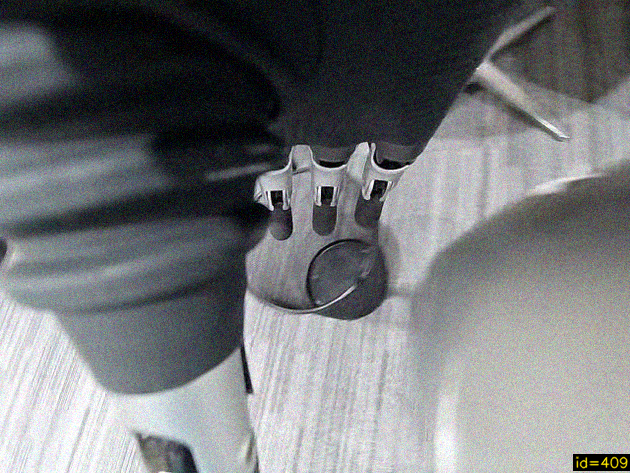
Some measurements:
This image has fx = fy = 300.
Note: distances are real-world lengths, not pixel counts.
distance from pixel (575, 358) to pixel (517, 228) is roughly 51 mm
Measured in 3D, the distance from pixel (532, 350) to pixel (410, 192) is 561 mm.
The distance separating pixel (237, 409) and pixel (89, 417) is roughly 976 mm.
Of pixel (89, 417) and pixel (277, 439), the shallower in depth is pixel (277, 439).
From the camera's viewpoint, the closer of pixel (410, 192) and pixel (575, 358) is pixel (575, 358).
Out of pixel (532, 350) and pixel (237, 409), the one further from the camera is pixel (532, 350).
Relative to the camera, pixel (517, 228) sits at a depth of 122 mm.
